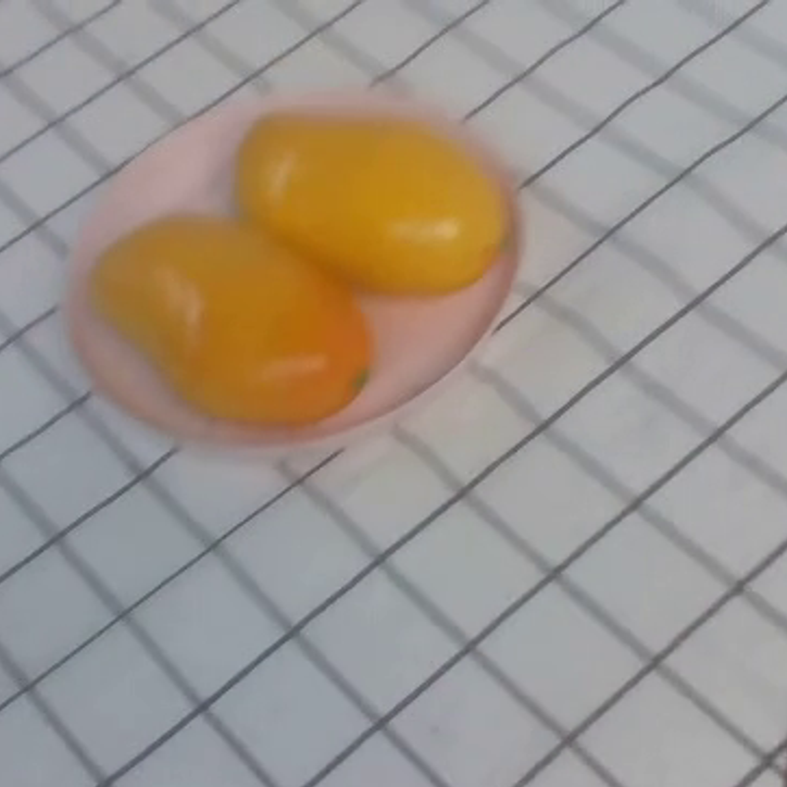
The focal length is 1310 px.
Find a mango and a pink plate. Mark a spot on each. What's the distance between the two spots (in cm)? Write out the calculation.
Mango: at (257, 338), depth ~ 45.5 cm
Pink plate: at (427, 335), depth ~ 51.4 cm
Gap in the image plane ~ 6.1 cm
Depth gap = 51.4 - 45.5 = 5.9 cm
Total distance = sqrt(gap in the image plane**2 + depth gap**2) = sqrt(6.1**2 + 5.9**2) = 8.5 cm
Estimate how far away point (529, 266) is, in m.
0.53
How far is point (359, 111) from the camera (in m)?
0.57
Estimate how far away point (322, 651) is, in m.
0.46
